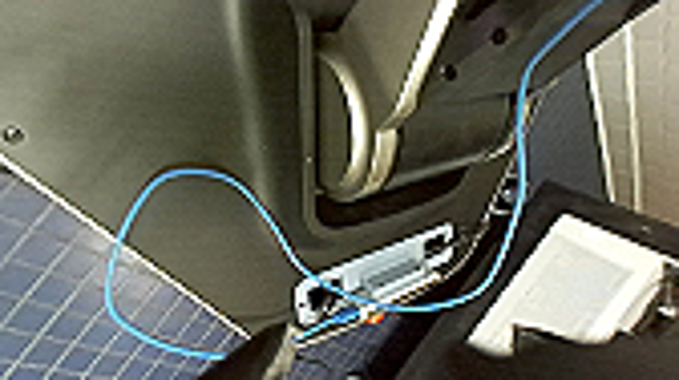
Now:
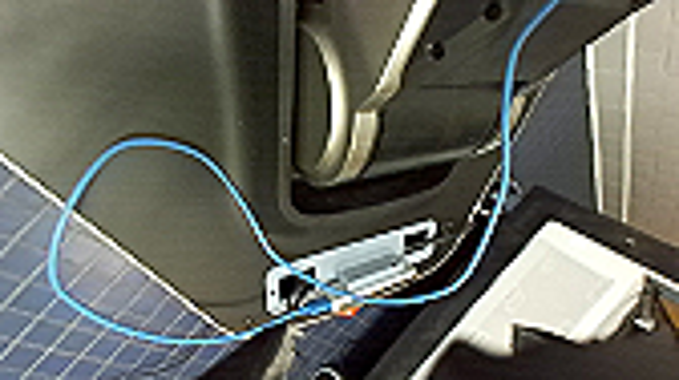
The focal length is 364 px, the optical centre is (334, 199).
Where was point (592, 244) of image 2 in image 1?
[609, 236]
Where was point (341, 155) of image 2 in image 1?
[364, 171]
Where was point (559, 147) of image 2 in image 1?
[566, 140]
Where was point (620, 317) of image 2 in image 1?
[644, 304]
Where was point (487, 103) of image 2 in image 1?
[495, 111]
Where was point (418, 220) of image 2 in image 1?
[436, 224]
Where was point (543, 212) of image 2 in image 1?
[556, 206]
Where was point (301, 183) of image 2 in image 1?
[325, 199]
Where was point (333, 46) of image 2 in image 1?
[351, 74]
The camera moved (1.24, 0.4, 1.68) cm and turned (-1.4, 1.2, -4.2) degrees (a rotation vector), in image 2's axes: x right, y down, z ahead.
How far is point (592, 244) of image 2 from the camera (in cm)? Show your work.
Match in image 1: (609, 236)
Lens distortion: small
With the camera's turn undone = (609, 236) rotated by (1.4, -1.2, 4.2) degrees = (593, 246)
Shift in y = 246 − 244 = 2 px, too small to triangulate
Estimated depth ≈ 84.7 cm
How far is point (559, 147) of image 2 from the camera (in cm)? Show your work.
Match in image 1: (566, 140)
Lens distortion: small
With the camera's turn undone = (566, 140) rotated by (1.4, -1.2, 4.2) degrees = (560, 148)
Shift in x = 560 − 559 = 1 px, too small to triangulate
Estimated depth ≈ 131.1 cm
